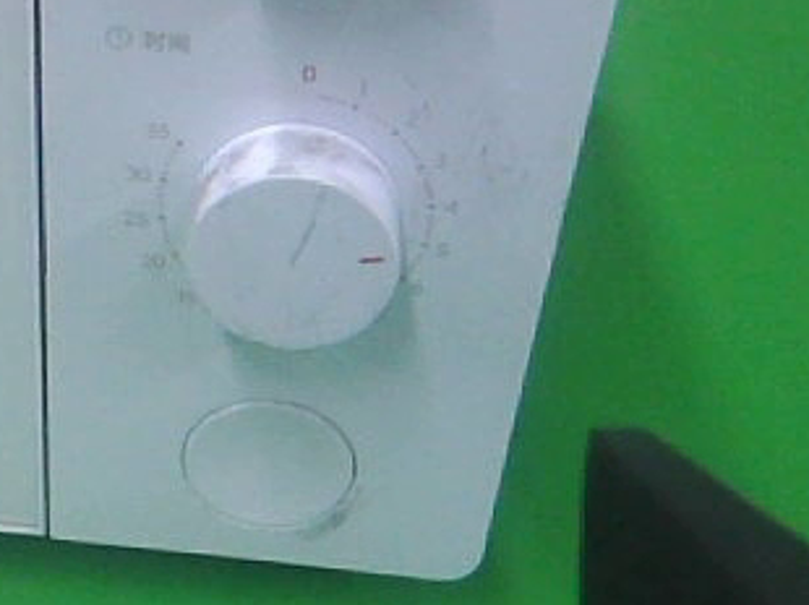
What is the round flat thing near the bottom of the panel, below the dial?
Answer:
It looks like a round push button set into the panel.
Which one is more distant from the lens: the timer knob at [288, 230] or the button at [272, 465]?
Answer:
The button.
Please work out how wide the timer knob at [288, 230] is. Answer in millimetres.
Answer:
Approximately 35 mm.
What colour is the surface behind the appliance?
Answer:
The surface behind it is bright green.
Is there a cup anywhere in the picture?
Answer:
No, there is no cup in the picture.
